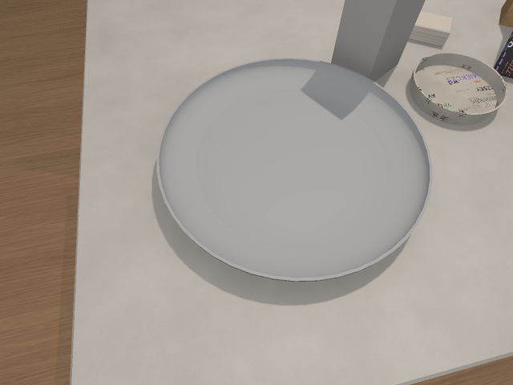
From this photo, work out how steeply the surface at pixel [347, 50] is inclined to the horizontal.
90 degrees
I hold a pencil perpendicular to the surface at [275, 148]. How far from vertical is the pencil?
0 degrees
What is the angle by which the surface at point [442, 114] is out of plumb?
6 degrees
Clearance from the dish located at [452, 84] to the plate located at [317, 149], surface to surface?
2.9 cm
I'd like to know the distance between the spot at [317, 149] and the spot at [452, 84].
15.0 cm
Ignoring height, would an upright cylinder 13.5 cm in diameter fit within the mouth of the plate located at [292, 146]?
Yes
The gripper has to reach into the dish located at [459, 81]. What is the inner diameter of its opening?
7.5 cm
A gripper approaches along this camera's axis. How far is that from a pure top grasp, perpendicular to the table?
30 degrees
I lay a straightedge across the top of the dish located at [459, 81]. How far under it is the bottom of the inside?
1.1 cm
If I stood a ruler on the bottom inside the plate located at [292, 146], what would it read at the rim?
1.6 cm
